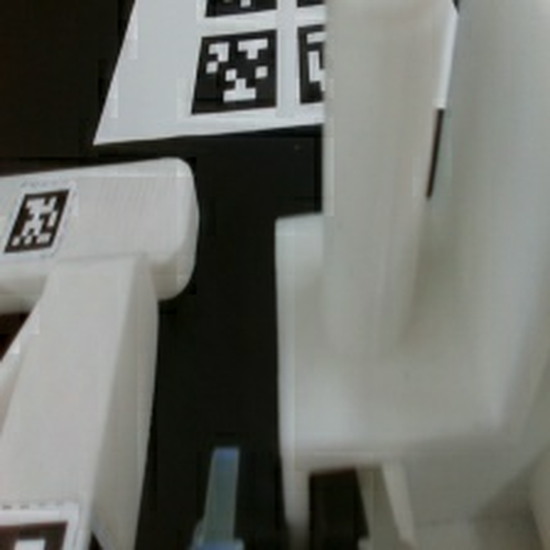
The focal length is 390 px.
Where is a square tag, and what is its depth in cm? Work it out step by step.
Location: (236, 72)
Edges: (197, 74), (275, 69)
Apparent size = sqrt((275 - 197)**2 + (74 - 69)**2) = 78 px
Real size ~ 4.7 cm
Depth = focal length * real size / apparent size = 390 * 4.7 / 78 = 23.5 cm
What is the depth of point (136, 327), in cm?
13.2
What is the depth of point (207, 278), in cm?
16.8
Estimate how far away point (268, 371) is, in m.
0.147
